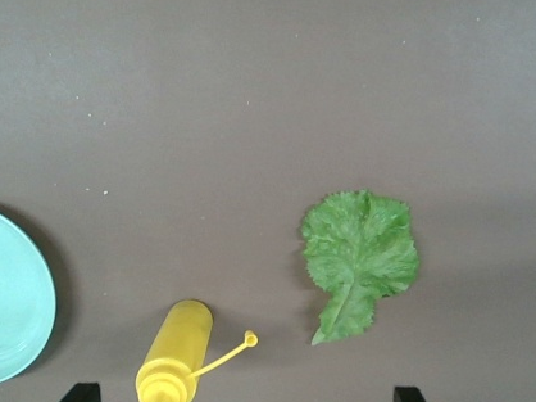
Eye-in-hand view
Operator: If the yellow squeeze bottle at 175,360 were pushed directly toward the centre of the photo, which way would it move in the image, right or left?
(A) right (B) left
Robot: A
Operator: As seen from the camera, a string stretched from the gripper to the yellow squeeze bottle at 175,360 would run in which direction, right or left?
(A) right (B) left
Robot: B
